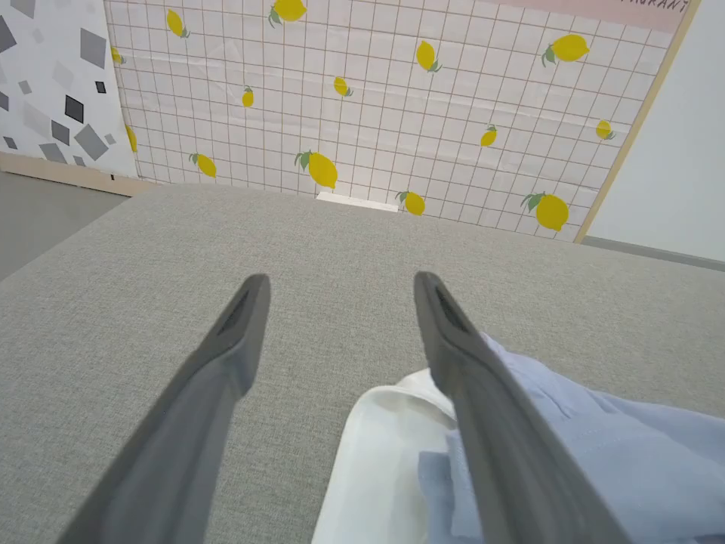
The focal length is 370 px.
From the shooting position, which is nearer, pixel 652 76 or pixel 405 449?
pixel 405 449

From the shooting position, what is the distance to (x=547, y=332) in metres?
0.309

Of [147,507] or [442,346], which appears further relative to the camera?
[442,346]

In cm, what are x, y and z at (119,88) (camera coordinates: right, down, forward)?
(-65.0, -49.5, 89.9)

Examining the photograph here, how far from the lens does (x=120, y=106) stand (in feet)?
3.050

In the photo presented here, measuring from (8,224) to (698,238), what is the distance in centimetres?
201.1

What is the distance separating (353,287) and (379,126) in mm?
675

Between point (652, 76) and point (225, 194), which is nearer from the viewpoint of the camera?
point (225, 194)

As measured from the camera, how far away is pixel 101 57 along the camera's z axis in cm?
85.4

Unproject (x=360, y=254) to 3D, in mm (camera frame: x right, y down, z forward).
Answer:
(-2, -19, 368)

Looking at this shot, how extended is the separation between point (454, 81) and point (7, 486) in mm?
922

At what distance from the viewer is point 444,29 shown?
75.8cm

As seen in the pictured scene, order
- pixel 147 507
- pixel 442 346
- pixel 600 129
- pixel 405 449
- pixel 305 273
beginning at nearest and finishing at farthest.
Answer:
pixel 147 507
pixel 442 346
pixel 405 449
pixel 305 273
pixel 600 129

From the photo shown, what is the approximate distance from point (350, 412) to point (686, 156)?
1.225 m

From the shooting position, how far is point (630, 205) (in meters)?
1.099

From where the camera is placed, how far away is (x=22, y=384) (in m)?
0.212

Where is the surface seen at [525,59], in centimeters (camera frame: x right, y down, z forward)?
(34.0, -44.6, 77.3)

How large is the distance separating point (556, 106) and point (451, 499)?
877 millimetres

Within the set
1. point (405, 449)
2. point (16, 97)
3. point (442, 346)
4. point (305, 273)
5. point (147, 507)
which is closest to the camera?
point (147, 507)

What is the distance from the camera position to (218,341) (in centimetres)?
7.9

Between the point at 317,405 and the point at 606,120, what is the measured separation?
3.007ft

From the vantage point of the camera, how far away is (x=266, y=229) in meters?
0.387

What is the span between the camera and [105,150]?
3.325 ft
